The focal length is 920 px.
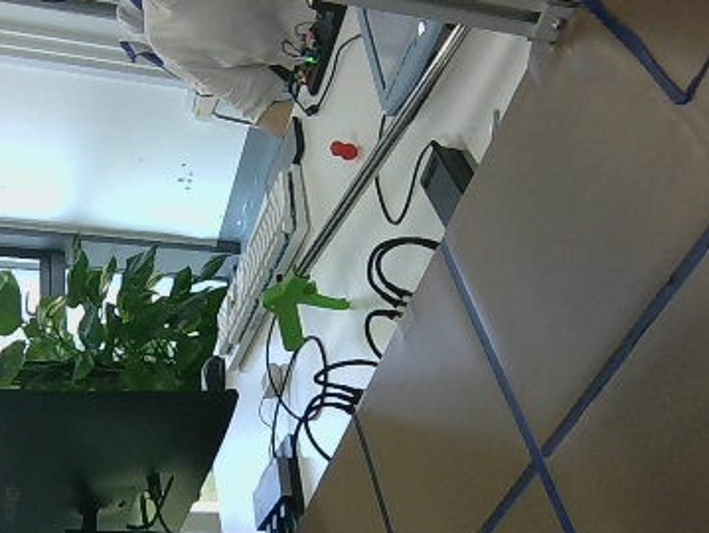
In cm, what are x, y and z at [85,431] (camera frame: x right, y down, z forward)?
(-33.8, 20.7, 112.2)

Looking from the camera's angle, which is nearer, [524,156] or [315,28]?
[524,156]

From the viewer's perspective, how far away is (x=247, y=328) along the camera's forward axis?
1.56m

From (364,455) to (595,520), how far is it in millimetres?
370

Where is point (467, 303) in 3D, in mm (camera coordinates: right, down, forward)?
(92, 31, 770)

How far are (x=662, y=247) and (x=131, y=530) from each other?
0.98 meters

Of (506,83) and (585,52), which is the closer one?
(585,52)

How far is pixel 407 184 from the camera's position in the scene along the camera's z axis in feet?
3.45

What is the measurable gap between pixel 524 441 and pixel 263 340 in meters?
0.89

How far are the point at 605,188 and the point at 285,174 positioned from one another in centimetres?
84.9

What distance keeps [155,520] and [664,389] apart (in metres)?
0.95

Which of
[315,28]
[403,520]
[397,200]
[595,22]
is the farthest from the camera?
[315,28]

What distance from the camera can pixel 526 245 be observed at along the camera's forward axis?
0.70 m

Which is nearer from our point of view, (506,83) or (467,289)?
(467,289)

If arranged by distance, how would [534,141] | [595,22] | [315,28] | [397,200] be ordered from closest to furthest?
1. [595,22]
2. [534,141]
3. [397,200]
4. [315,28]

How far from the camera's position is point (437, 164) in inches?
37.17

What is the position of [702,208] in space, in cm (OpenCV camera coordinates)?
(19.3, -3.2, 53.9)

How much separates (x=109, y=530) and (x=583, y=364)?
91.3 cm

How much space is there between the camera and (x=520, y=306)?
2.290 feet

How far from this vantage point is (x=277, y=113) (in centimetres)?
179.2

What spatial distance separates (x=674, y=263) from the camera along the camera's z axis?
0.55 meters

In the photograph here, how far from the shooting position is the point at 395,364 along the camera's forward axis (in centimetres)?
88.3

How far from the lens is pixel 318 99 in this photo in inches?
53.84
